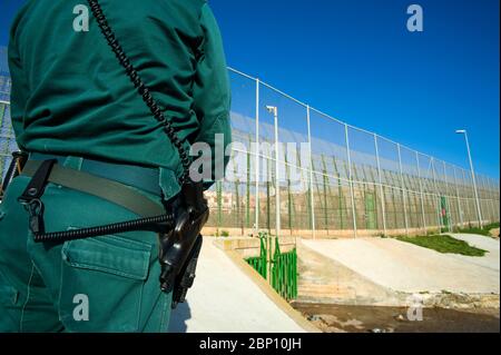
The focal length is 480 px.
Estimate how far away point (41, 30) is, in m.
1.091
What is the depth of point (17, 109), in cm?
118.5
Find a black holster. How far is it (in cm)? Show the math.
Pixel: (183, 242)
Opposite edges: (173, 307), (195, 184)
Apparent size = sqrt((195 - 173)^2 + (307 - 184)^2) = 125 px
True size: about 28.1 cm
Distance from the camera = focal length * true size / apparent size = 480 * 28.1 / 125 = 107.9 cm
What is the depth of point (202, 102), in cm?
114.4
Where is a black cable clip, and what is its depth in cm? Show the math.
Pixel: (36, 196)
Opposite edges: (31, 232), (42, 161)
Apparent size = sqrt((42 - 31)^2 + (232 - 161)^2) = 72 px
True size: about 14.7 cm
Distance from the camera = focal length * true size / apparent size = 480 * 14.7 / 72 = 98.0 cm
